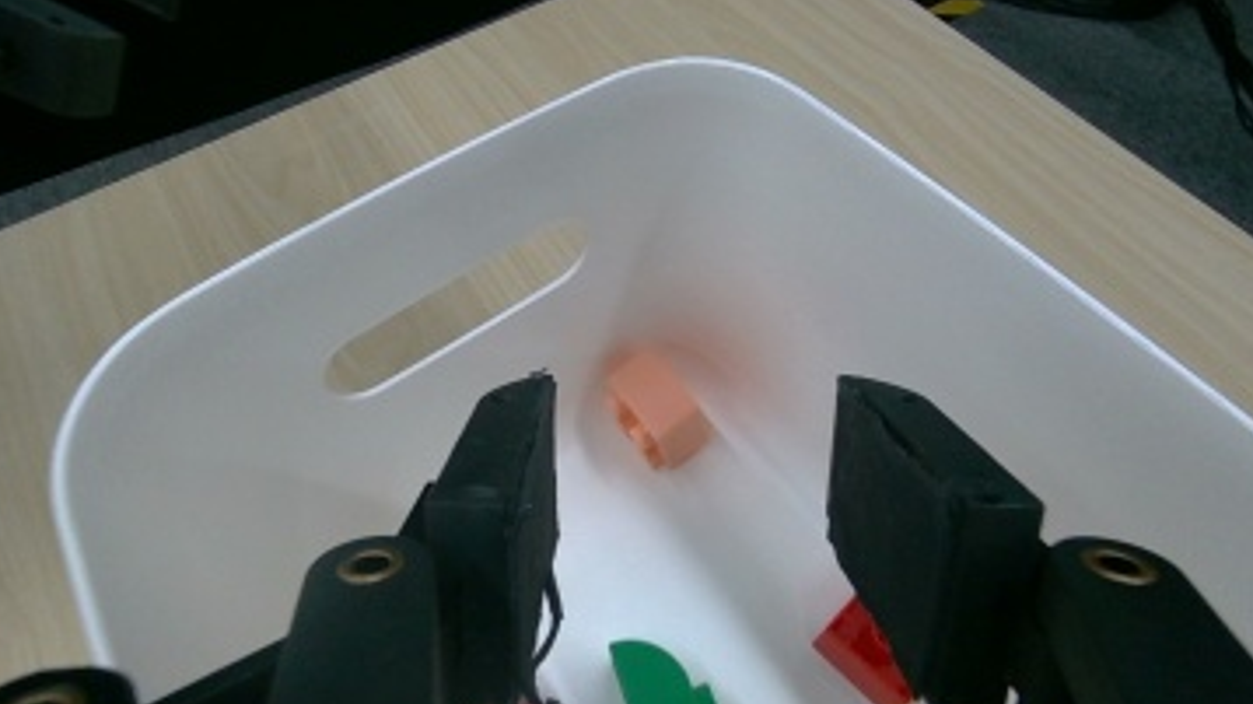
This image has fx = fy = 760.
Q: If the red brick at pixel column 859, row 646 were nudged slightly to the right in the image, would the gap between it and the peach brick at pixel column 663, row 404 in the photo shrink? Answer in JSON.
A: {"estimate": "no"}
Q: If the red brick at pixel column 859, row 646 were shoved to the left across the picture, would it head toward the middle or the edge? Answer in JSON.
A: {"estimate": "the middle"}
